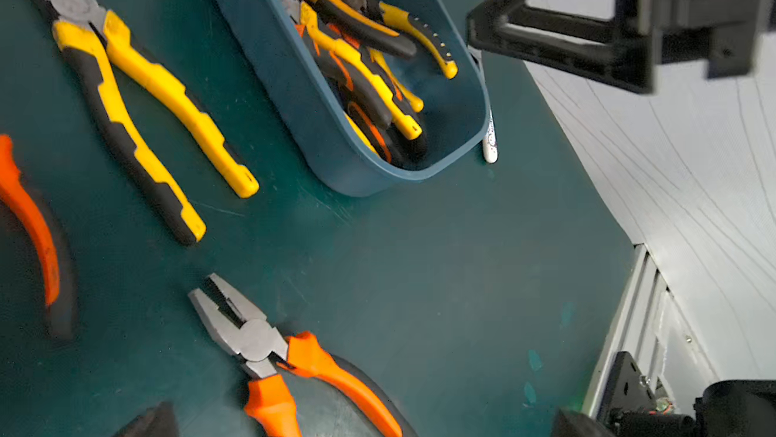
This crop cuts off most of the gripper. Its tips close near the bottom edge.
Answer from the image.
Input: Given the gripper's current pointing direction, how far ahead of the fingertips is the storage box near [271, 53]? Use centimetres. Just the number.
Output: 19.7
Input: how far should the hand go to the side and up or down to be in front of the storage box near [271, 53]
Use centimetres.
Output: 5.8 left, 5.9 up
